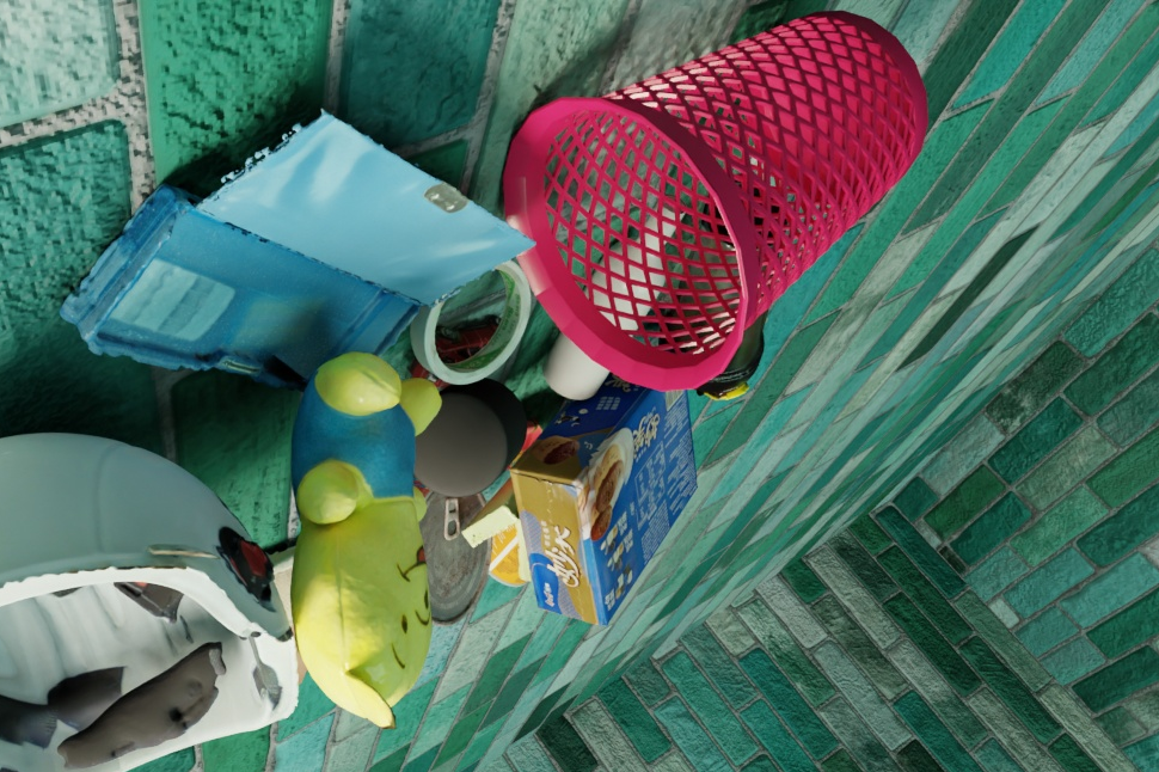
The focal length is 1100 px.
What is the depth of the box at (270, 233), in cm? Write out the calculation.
Endpoints: (96, 260), (525, 326)
Real size ≈ 23.7 cm
Size in the image = sqrt((525 - 96)^2 + (326 - 260)^2) = 434 px
Distance = focal length * real size / size in the image = 1100 * 23.7 / 434 = 60.1 cm
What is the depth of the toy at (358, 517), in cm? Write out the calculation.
Endpoints: (370, 353), (353, 714)
Real size ≈ 21.5 cm
Size in the image = sqrt((370 - 353)^2 + (714 - 353)^2) = 361 px
Distance = focal length * real size / size in the image = 1100 * 21.5 / 361 = 65.5 cm
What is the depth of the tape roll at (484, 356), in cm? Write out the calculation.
Endpoints: (416, 360), (532, 295)
Real size ≈ 9.0 cm
Size in the image = sqrt((532 - 416)^2 + (360 - 295)^2) = 133 px
Distance = focal length * real size / size in the image = 1100 * 9.0 / 133 = 74.4 cm
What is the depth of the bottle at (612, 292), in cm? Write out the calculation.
Endpoints: (653, 215), (574, 400)
Real size ≈ 15.7 cm
Size in the image = sqrt((653 - 574)^2 + (400 - 215)^2) = 201 px
Distance = focal length * real size / size in the image = 1100 * 15.7 / 201 = 85.9 cm
